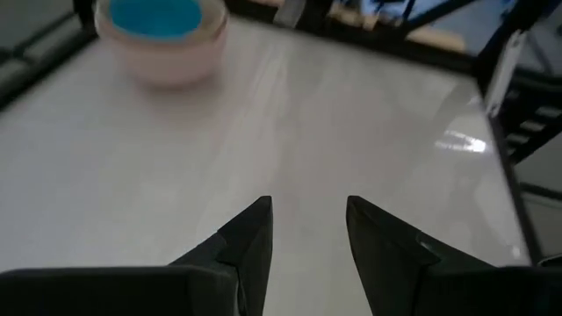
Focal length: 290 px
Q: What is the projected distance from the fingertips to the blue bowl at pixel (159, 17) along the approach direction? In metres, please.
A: 0.357 metres.
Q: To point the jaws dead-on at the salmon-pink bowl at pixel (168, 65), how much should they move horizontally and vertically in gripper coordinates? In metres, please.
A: 0.178 metres left; 0.046 metres up.
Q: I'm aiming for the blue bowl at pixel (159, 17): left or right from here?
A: Left.
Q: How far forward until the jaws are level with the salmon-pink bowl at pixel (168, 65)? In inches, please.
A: 13.1 inches.
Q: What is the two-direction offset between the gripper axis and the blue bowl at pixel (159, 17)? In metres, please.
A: 0.191 metres left; 0.112 metres up.
